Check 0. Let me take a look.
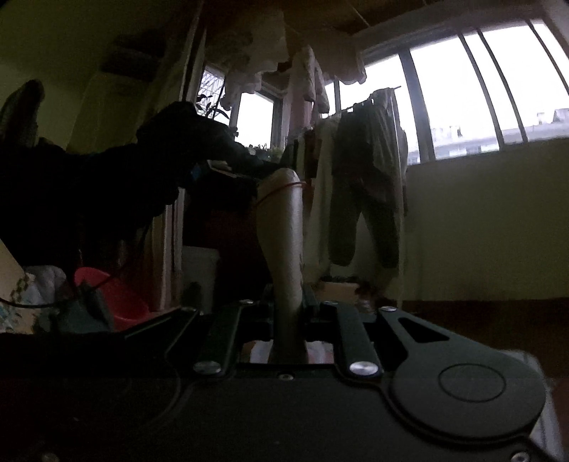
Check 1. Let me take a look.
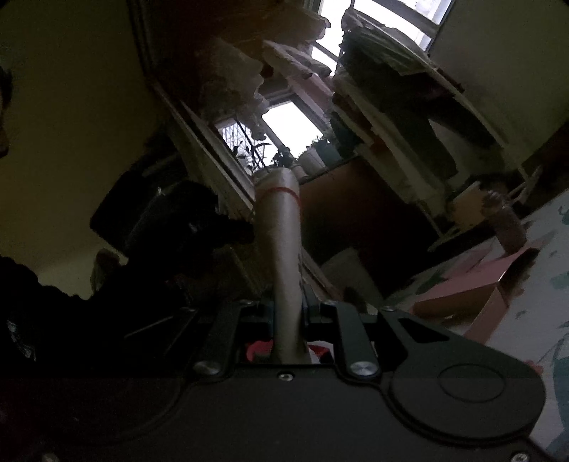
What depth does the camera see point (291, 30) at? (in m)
1.55 m.
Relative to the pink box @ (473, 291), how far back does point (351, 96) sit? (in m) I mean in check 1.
0.84 m.
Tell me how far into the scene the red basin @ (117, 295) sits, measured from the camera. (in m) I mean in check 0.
0.87 m.
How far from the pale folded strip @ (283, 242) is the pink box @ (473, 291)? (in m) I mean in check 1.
0.55 m.
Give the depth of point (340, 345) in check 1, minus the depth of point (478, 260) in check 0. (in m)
-1.21 m.
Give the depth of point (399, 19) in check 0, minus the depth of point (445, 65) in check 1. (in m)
0.55 m.
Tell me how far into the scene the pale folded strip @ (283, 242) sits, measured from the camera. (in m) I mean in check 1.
0.13 m.
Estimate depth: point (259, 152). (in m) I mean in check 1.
2.18 m.
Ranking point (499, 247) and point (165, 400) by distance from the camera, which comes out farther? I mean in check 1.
Point (499, 247).
